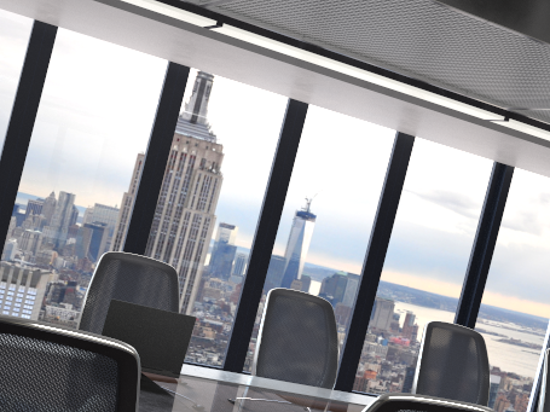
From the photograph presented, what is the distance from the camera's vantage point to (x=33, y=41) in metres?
8.39

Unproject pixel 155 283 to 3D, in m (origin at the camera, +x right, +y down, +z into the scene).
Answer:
(-0.59, 0.38, 5.29)

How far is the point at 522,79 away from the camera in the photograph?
175 inches

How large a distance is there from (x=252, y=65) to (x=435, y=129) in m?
1.88

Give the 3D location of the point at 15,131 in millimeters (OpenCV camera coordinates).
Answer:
(-2033, -586, 8393)

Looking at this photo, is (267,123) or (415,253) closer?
(267,123)

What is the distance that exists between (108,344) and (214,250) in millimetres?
6886

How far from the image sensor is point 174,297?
5293mm

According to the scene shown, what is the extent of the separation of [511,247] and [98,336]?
860cm

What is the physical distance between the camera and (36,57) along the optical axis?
8.41 meters

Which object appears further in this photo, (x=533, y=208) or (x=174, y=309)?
(x=533, y=208)

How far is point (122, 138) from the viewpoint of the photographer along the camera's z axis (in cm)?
879

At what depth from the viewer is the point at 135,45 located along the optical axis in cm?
821

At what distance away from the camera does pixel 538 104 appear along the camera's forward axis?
495 cm

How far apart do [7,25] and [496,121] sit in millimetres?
3869

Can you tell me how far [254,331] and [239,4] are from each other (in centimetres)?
546

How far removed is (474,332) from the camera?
6251 millimetres

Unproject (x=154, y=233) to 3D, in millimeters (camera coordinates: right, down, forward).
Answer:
(-1013, 234, 8979)

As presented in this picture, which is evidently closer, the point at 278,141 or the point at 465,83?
the point at 465,83

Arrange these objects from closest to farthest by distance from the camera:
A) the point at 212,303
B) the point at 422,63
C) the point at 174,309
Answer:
the point at 422,63 → the point at 174,309 → the point at 212,303

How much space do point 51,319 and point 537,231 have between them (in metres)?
4.87

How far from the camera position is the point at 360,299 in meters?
9.88

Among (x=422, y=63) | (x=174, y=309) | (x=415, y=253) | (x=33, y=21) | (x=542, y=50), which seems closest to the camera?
(x=542, y=50)
